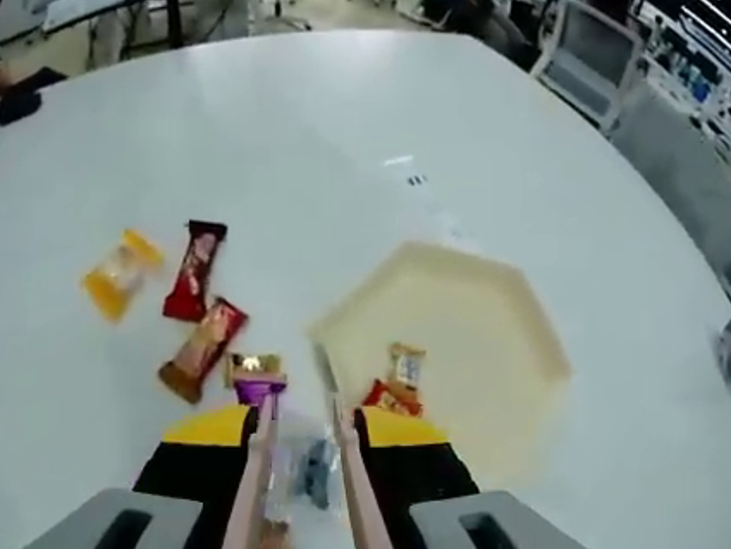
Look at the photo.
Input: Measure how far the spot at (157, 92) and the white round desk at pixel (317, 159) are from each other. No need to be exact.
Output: 29 centimetres
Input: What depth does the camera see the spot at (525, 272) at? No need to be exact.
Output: 37 centimetres
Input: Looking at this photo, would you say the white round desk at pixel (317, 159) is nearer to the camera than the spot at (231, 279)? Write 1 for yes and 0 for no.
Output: 0
